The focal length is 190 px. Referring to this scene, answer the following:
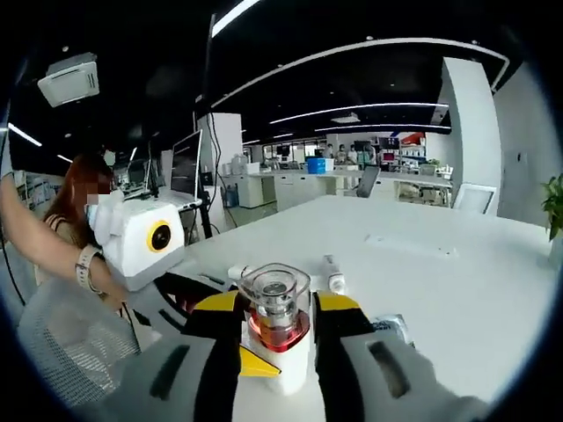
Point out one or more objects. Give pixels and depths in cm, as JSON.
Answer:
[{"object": "table", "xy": [431, 264], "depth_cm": 31.7}]

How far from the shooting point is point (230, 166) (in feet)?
13.07

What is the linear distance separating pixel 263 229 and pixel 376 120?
5677mm

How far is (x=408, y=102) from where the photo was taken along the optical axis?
304.1 centimetres

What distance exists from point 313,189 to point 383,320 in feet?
8.53

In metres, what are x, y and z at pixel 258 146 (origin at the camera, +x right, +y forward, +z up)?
(-0.630, 5.434, 1.981)

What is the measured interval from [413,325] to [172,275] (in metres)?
0.33

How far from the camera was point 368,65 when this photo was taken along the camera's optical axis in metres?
2.05

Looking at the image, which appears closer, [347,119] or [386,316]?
[386,316]

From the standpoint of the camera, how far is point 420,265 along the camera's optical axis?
0.33m

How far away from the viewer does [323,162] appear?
2839 millimetres

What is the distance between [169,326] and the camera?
10.1cm

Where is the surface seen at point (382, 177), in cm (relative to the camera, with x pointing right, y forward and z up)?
(130.8, 206.2, 42.7)

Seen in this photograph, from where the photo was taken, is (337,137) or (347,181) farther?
(337,137)

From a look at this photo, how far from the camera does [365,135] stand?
4829mm

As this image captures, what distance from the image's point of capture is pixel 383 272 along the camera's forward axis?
0.34 m

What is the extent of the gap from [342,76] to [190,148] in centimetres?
333.9

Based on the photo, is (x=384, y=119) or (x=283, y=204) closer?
(x=283, y=204)
